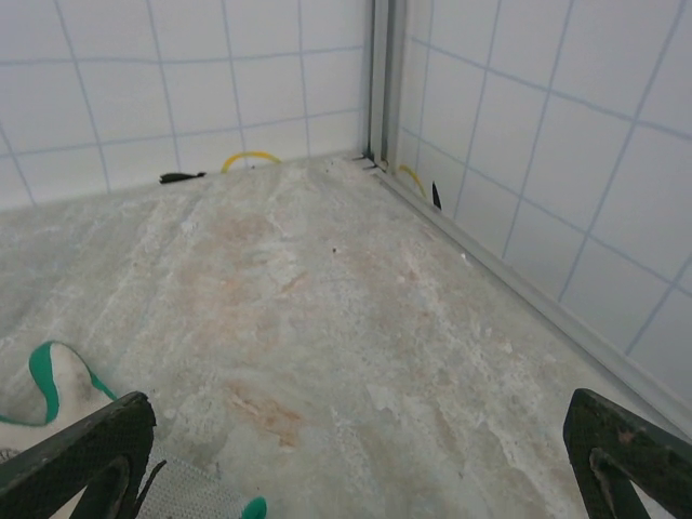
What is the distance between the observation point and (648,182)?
0.270 metres

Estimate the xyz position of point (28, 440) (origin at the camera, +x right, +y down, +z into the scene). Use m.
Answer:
(-0.141, 0.079, 0.183)

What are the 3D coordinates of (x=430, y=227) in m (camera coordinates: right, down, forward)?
(0.071, -0.029, 0.372)

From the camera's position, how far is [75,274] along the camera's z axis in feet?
1.021

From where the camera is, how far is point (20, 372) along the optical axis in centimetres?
23.7

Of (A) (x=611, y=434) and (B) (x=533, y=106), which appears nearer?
(A) (x=611, y=434)

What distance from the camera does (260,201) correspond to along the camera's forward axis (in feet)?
1.330

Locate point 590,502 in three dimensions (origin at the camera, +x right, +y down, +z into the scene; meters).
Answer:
(0.049, 0.049, 0.084)

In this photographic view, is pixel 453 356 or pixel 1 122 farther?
pixel 1 122

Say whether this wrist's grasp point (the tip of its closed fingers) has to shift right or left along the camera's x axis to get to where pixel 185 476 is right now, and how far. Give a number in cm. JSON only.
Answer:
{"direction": "left", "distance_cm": 7.0}

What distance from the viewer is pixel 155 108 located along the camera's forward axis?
1.420 feet

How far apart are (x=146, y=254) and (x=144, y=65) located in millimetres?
204

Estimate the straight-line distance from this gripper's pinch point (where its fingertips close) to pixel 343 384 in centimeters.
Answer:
14.5

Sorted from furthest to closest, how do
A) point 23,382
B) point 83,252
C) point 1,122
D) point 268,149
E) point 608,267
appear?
point 268,149 → point 1,122 → point 83,252 → point 608,267 → point 23,382

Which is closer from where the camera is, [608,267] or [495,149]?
[608,267]

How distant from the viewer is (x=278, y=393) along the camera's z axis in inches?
9.06

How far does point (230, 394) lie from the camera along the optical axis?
22.9 cm

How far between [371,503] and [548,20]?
0.336 metres

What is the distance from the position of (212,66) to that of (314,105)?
0.122 m

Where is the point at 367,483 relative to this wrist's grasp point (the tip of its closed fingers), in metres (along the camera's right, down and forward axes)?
(0.006, 0.067, 0.096)

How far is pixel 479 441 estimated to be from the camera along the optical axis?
8.22 inches

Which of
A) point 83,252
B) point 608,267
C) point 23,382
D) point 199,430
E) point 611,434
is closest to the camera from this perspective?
point 611,434

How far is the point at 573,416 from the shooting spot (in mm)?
91

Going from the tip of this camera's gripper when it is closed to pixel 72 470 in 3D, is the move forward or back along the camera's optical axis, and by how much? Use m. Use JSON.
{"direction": "back", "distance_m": 0.025}

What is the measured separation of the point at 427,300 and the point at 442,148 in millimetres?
225

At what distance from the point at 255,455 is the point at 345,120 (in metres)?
0.428

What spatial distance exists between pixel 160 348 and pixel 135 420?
0.181m
